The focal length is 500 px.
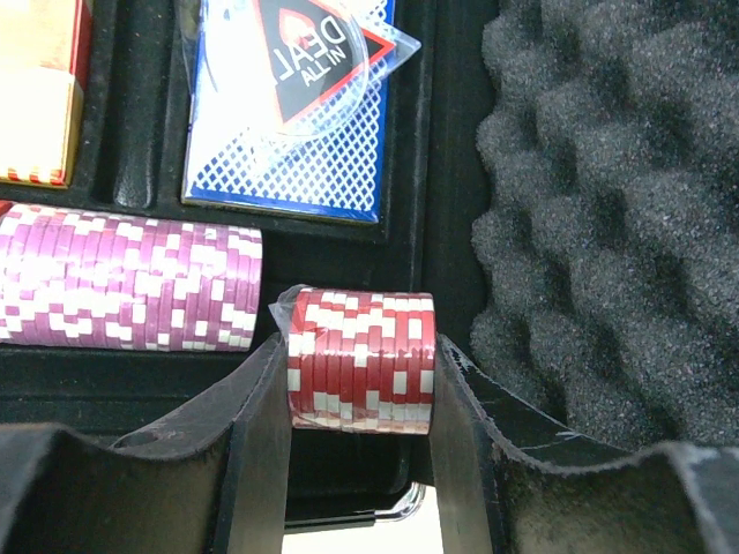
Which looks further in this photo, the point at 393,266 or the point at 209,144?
the point at 393,266

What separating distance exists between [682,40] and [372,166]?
93mm

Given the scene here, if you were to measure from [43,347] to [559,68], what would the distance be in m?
0.18

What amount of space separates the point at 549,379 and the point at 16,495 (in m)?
0.14

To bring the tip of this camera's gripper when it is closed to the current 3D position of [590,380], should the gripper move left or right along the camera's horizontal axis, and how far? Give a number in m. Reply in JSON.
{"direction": "right", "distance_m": 0.061}

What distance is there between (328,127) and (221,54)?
0.125 ft

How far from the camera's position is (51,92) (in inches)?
5.55

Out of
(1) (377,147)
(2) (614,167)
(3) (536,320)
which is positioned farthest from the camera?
(1) (377,147)

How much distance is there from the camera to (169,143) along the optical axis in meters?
0.16

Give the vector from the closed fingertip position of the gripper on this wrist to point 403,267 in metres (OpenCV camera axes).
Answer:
(0.015, -0.032, 0.024)

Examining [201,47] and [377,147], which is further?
[377,147]

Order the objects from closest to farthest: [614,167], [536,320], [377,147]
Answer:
[614,167] < [536,320] < [377,147]

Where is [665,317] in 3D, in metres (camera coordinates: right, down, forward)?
(0.067, 0.009, 0.114)

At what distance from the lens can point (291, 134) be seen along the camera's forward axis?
153 mm

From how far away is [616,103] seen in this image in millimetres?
133

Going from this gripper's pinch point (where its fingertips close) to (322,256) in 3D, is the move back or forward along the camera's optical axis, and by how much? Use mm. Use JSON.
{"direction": "forward", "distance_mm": 33}

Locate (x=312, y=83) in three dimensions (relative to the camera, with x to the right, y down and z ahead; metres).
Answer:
(-0.018, -0.060, 0.155)

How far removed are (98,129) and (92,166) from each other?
1.3 cm

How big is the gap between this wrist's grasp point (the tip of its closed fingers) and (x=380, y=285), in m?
0.04

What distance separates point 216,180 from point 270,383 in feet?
0.27

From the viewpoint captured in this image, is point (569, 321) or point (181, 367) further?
point (181, 367)

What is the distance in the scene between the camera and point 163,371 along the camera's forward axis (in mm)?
162

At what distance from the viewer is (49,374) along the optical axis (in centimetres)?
15.2

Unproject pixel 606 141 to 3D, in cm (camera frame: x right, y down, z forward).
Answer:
(6.2, -3.5, 13.1)

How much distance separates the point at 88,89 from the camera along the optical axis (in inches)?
6.12

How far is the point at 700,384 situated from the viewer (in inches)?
4.11

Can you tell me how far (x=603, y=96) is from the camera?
0.449 feet
